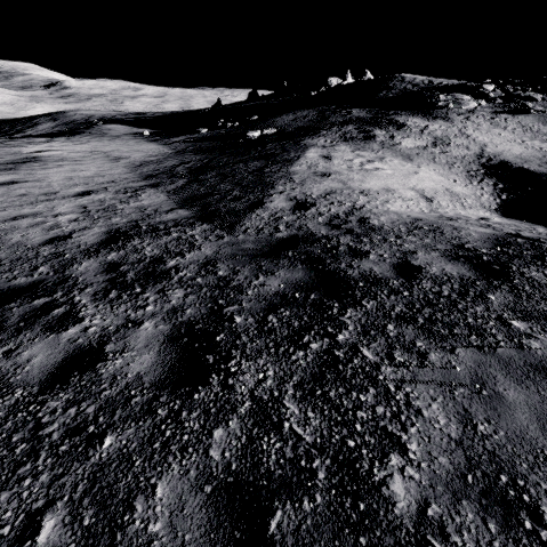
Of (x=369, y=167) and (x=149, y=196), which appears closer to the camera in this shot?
(x=149, y=196)

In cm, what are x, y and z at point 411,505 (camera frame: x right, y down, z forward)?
(72, 123, 205)

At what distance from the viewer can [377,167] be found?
13.4 m

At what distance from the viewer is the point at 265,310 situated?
4.03 m

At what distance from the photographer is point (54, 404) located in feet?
8.65

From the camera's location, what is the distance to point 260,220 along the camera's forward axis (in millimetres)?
7324

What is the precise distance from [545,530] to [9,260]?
651 cm

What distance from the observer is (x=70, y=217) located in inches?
297

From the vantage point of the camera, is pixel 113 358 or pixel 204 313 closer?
pixel 113 358

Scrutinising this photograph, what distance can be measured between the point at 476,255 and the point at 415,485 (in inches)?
172

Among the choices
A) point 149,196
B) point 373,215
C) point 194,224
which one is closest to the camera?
point 194,224

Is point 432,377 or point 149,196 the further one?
point 149,196

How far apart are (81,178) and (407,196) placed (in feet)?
32.7

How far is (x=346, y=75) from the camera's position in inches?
3169

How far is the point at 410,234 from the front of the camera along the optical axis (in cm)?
663

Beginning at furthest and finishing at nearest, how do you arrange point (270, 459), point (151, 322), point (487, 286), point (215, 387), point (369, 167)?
point (369, 167) → point (487, 286) → point (151, 322) → point (215, 387) → point (270, 459)

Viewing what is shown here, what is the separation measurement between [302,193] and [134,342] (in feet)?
21.7

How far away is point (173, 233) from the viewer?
6692 mm

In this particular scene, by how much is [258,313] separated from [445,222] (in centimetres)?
514

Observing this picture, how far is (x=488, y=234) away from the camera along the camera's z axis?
6643mm

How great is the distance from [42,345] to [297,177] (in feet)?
27.7

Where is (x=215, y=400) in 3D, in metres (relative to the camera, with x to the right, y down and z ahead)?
(-0.45, 0.95, 2.73)

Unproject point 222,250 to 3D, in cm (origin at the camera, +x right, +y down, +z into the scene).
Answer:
(-85, -38, 587)
